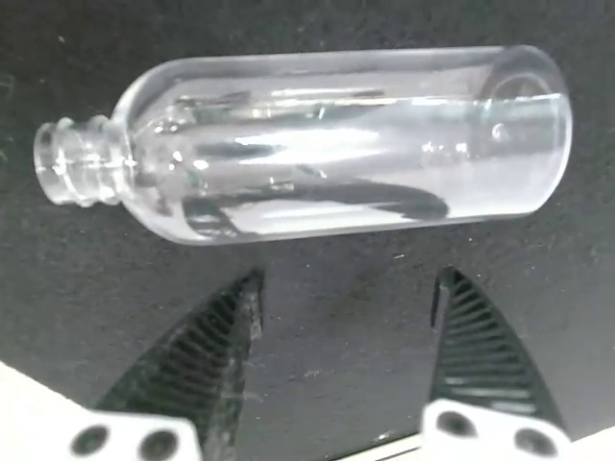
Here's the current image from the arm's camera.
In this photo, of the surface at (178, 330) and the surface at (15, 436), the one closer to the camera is the surface at (178, 330).
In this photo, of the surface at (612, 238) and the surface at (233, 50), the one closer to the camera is the surface at (233, 50).
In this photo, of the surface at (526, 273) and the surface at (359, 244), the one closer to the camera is the surface at (359, 244).
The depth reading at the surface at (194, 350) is ten centimetres.
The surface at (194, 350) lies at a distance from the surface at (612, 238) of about seventeen centimetres.
